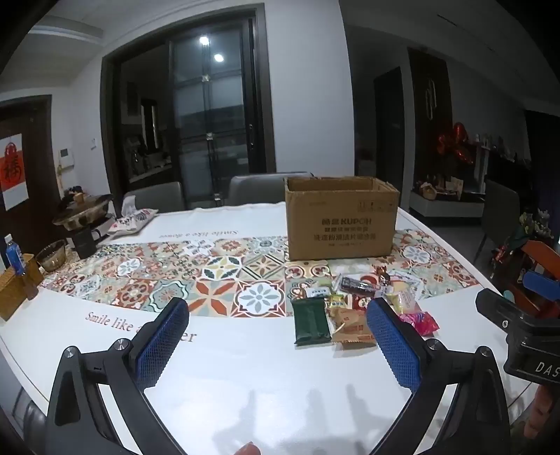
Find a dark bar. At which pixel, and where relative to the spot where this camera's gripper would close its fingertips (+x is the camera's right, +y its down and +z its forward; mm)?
(357, 284), offset (138, 45, 217)

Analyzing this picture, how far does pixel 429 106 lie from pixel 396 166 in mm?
1071

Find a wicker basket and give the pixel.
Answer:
(16,292)

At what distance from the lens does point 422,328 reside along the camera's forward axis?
239 mm

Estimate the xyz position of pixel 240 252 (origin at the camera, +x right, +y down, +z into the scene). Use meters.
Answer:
(-0.090, 0.035, 0.514)

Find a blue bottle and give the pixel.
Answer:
(14, 254)

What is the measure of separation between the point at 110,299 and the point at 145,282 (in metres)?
0.099

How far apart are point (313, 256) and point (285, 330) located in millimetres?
196

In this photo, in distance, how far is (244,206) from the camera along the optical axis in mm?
843

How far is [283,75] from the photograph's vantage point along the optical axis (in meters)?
1.208

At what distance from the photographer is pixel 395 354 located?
71 millimetres

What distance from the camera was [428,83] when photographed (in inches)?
62.61

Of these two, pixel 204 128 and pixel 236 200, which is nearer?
pixel 236 200

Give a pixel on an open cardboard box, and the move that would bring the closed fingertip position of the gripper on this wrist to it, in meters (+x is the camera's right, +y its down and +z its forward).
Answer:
[341, 224], offset (0.127, -0.062, 0.282)

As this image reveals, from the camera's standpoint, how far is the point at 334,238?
0.429 metres

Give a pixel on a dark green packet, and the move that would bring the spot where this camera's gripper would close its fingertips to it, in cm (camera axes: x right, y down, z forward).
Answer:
[310, 321], offset (4.9, 8.7, 16.4)

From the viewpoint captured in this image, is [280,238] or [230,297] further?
[280,238]

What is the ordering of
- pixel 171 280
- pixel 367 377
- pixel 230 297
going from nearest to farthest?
pixel 367 377 < pixel 230 297 < pixel 171 280

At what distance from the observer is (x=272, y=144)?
4.745 feet

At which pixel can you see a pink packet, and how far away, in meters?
(422, 320), 0.240 meters

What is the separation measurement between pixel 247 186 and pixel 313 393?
806 millimetres

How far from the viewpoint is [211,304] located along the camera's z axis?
352mm

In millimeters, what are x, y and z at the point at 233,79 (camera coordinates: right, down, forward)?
(-338, -1220, 1305)
